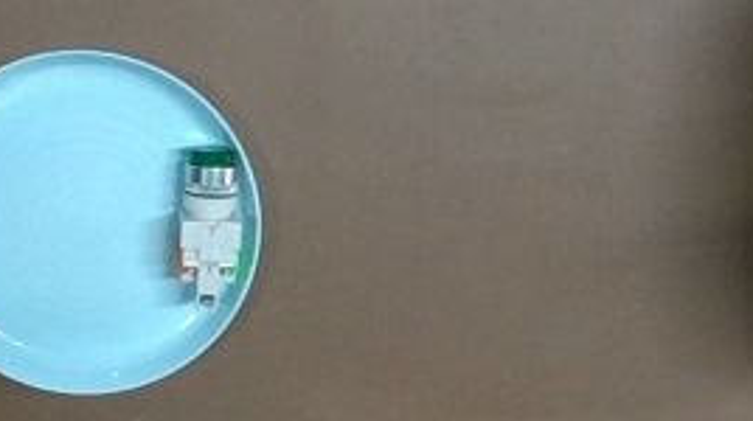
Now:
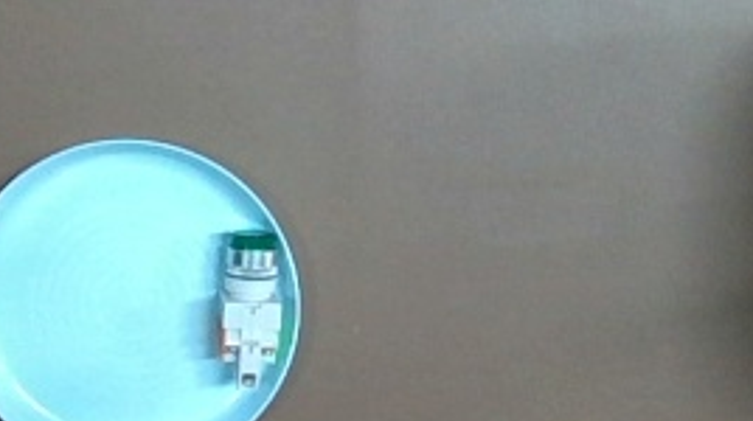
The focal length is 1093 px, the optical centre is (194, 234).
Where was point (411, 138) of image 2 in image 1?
[379, 51]
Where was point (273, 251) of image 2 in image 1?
[233, 168]
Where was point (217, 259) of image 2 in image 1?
[176, 176]
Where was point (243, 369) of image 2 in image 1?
[201, 289]
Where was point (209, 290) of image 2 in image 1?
[167, 208]
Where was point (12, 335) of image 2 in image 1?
out of view
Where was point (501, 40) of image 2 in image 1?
out of view
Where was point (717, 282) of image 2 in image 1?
[691, 202]
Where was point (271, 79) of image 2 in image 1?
out of view
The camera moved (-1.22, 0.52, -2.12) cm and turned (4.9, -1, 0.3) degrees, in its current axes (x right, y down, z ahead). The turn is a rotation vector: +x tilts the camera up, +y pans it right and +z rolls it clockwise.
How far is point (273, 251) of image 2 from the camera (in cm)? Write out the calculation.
Match in image 1: (233, 168)
Lens distortion: small
With the camera's turn undone = (233, 168) rotated by (-4.9, 1, -0.3) degrees = (252, 261)
Disparity in x = 252 − 273 = -21 px
Pixels from centre = 252 − 194 = 58 px
Depth = (focal length × move right − pixels from centre × move ahead) ÷ disparity = (1093 × (-1.22) − 58 × (-2.12)) ÷ (-21) = (-1333.46 − (-122.96)) ÷ (-21) = -1210.5 ÷ (-21) = 57.6 cm
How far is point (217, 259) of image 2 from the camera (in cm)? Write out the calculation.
Match in image 1: (176, 176)
Lens distortion: small
With the camera's turn undone = (176, 176) rotated by (-4.9, 1, -0.3) degrees = (195, 270)
Disparity in x = 195 − 217 = -22 px
Pixels from centre = 195 − 194 = 1 px
Depth = (focal length × move right − pixels from centre × move ahead) ÷ disparity = (1093 × (-1.22) − 1 × (-2.12)) ÷ (-22) = (-1333.46 − (-2.12)) ÷ (-22) = -1331.34 ÷ (-22) = 60.5 cm
